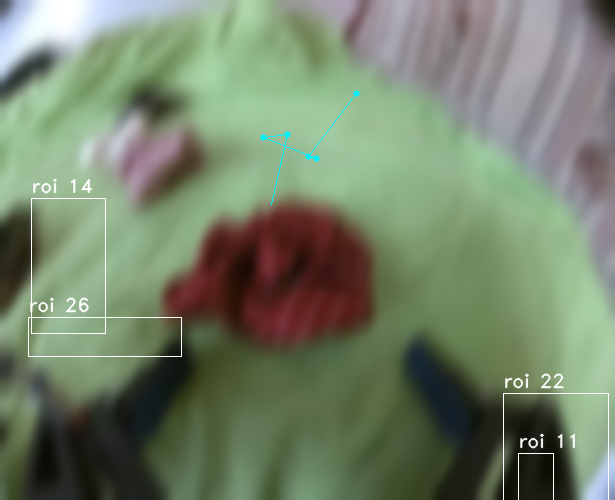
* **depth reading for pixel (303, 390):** 9.2 cm
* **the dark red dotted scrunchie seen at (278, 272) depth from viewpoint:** 10.3 cm
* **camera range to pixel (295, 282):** 10.5 cm
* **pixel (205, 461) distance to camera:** 6.9 cm
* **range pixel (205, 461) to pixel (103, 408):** 4.6 cm
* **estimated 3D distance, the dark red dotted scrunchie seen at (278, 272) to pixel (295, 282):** 0.9 cm
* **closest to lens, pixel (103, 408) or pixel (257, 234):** pixel (103, 408)
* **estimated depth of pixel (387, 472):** 6.6 cm
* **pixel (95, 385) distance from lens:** 8.1 cm
